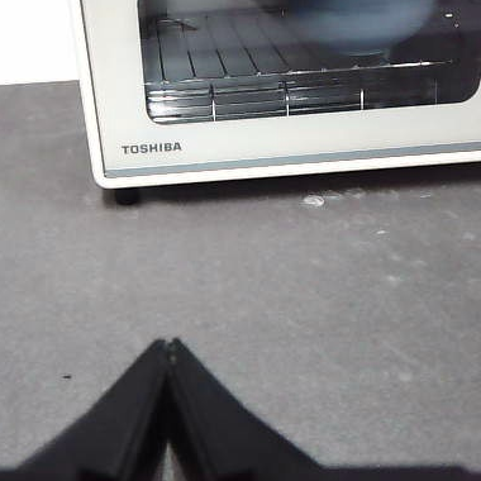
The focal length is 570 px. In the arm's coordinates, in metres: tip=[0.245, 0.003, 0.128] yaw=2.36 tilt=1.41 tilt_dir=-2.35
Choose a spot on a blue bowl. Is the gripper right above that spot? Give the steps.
Blue bowl: pixel (360, 12)
Where the gripper would land: below the image
Offset right in the image ≈ 0.121 m
Offset up in the image ≈ 0.290 m
Image right, in the arm's axes = (cos(yaw), sin(yaw)) = (cos(2.36), sin(2.36)) = (-0.710, 0.704)
Image up, in the arm's axes = (-sin(yaw), cos(yaw)) = (-0.704, -0.710)
Move = offset right × image right + offset up × image up = 0.121 × (-0.710, 0.704) + 0.290 × (-0.704, -0.710) = (-0.290, -0.121) m
Goal = tip + move = (0.245, 0.003) + (-0.290, -0.121) = (-0.045, -0.118) m
Length of the move = √((-0.290)² + (-0.121)²) = 0.314 m
Lined up (within 0.02 m)? 0.314 ≥ 0.02, so no
